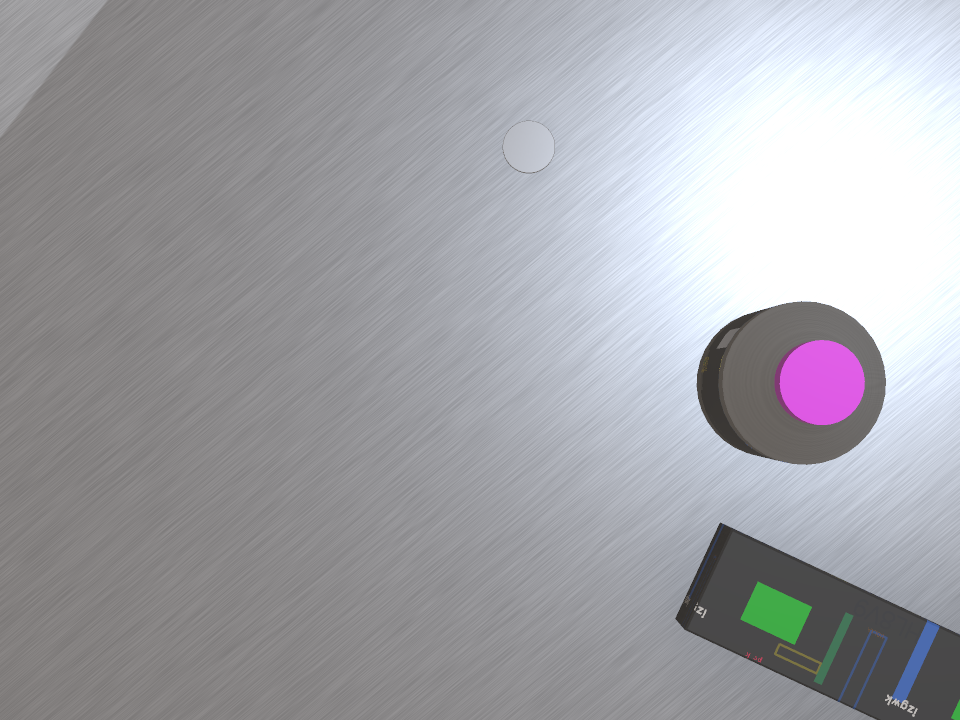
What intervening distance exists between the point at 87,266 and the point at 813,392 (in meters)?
0.313

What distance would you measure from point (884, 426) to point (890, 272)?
0.064 metres

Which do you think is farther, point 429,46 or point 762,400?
point 429,46

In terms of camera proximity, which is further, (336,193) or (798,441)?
(336,193)

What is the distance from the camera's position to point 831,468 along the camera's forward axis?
82.7cm

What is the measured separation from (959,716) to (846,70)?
0.268 m

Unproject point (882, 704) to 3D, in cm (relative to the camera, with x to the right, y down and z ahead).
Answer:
(15.9, 13.6, 78.5)

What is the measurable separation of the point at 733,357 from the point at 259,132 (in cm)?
22.8

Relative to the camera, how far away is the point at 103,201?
2.718 feet

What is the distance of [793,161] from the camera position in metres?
0.829

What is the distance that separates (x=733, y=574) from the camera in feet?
2.580

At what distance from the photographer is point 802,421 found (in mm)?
708

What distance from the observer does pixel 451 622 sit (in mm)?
826

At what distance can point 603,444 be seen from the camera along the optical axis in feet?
2.713

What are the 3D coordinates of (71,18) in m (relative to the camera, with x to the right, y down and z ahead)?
(-0.171, -0.143, 0.830)

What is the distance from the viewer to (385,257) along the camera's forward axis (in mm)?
828
